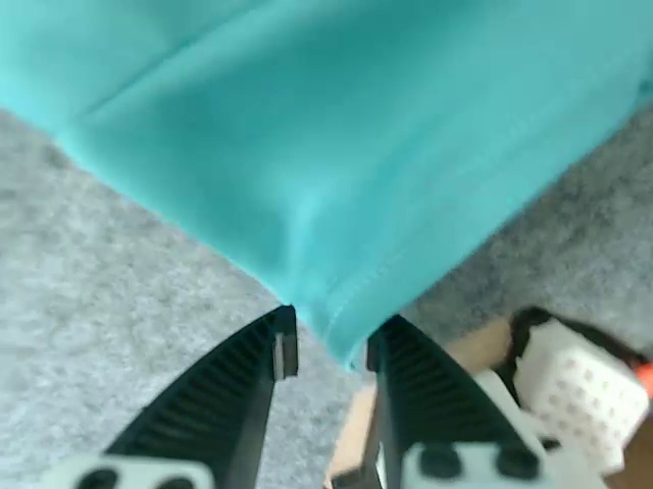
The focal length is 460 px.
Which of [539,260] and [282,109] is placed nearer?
[282,109]

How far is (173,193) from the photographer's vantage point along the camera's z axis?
0.121 metres

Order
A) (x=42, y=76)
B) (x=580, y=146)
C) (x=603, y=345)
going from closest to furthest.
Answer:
1. (x=42, y=76)
2. (x=580, y=146)
3. (x=603, y=345)

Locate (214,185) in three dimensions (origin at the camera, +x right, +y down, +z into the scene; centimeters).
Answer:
(-2.9, -1.6, 12.1)

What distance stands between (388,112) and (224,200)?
0.161ft

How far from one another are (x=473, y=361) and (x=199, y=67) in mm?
144

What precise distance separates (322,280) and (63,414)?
10.5 cm

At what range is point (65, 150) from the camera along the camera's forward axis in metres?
0.114

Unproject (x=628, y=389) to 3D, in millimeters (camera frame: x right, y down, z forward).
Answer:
(114, 55, 174)

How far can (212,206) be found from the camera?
12.4 centimetres

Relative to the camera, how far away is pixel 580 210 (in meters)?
0.147

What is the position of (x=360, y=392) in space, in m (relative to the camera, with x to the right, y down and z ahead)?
(0.013, 0.053, 0.166)

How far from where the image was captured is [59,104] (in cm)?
10.8

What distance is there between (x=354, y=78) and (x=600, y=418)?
0.523 feet

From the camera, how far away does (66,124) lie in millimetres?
111

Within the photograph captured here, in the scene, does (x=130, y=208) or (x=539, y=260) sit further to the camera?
(x=539, y=260)

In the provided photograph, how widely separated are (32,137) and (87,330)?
6.1 cm

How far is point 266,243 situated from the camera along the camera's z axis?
12.9 centimetres

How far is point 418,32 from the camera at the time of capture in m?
0.113

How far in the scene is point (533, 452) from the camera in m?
0.077

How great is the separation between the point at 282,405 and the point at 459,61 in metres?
0.128

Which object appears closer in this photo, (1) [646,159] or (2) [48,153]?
(2) [48,153]

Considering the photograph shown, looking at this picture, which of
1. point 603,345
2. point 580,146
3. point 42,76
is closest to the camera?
point 42,76
